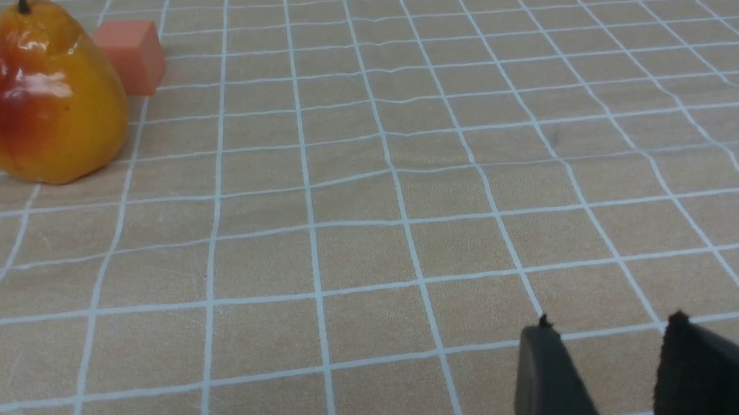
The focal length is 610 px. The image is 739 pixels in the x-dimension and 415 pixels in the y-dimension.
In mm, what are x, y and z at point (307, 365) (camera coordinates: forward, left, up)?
(247, 25, -64)

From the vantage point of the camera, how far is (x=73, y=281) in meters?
0.28

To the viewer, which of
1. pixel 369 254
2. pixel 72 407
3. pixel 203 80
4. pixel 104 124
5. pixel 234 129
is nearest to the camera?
pixel 72 407

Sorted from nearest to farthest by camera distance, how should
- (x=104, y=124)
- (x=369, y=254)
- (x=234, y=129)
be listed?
(x=369, y=254) → (x=104, y=124) → (x=234, y=129)

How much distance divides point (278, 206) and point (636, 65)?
0.868 ft

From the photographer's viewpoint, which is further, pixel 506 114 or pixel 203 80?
pixel 203 80

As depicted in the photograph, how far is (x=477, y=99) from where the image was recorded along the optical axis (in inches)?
15.41

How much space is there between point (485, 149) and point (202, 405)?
8.16 inches

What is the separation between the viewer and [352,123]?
0.37m

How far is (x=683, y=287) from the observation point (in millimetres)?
273

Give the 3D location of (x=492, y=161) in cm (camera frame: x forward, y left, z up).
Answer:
(34.4, -6.9, 2.6)

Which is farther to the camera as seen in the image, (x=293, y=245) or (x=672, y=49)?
(x=672, y=49)

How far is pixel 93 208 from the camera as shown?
12.63 inches

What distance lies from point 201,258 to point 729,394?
24.0 centimetres

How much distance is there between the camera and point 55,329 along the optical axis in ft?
0.86

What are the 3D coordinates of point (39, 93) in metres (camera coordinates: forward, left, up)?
(0.296, 0.158, 0.054)

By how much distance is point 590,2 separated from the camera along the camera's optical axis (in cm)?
49.2

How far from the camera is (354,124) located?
0.37 metres

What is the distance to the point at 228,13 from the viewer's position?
491mm

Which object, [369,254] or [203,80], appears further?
[203,80]

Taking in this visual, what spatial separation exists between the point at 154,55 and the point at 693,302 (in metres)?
0.34

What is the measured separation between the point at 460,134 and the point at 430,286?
0.12 m

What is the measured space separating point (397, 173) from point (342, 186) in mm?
32
